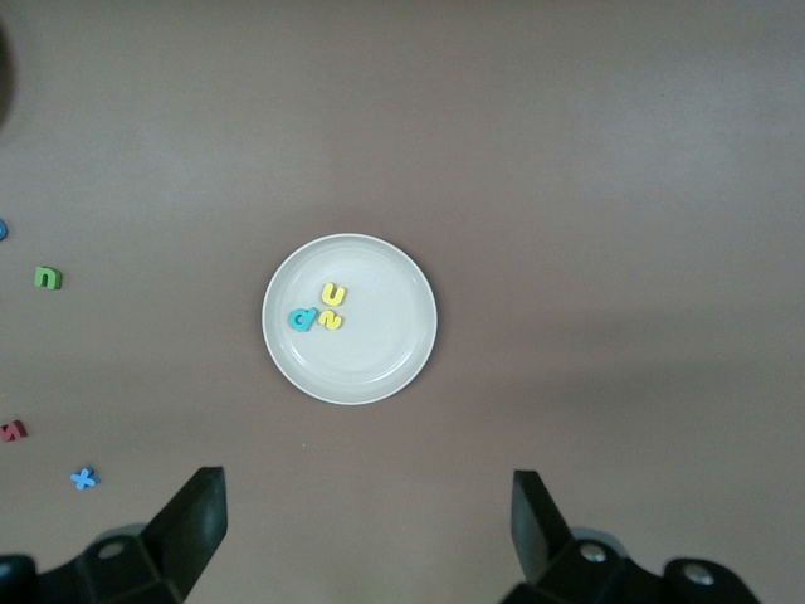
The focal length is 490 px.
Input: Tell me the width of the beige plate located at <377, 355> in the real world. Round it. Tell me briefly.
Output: The estimated width of the beige plate located at <377, 355> is 20 centimeters.
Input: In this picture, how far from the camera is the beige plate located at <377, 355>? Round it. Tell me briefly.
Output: In this image, the depth of the beige plate located at <377, 355> is roughly 58 centimeters.
